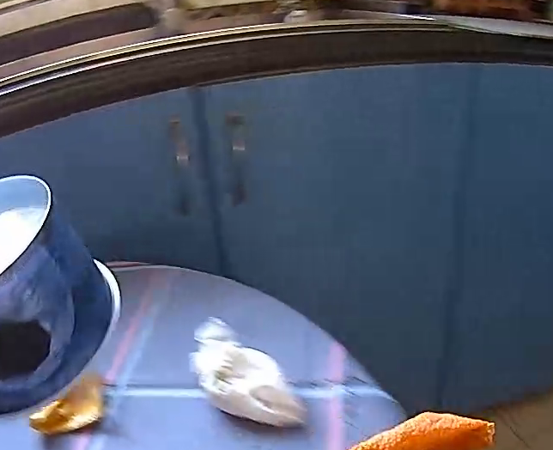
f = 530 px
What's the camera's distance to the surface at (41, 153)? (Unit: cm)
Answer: It's 52.0 cm away.
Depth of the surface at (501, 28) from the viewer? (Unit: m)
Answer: Roughly 0.741 m.
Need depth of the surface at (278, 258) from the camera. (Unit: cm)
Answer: It's about 68.1 cm away.
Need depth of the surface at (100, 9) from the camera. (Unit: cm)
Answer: Roughly 95.2 cm.
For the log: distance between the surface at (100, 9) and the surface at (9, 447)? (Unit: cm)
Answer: I'd say 88.7 cm.
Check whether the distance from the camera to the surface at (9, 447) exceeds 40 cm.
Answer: no
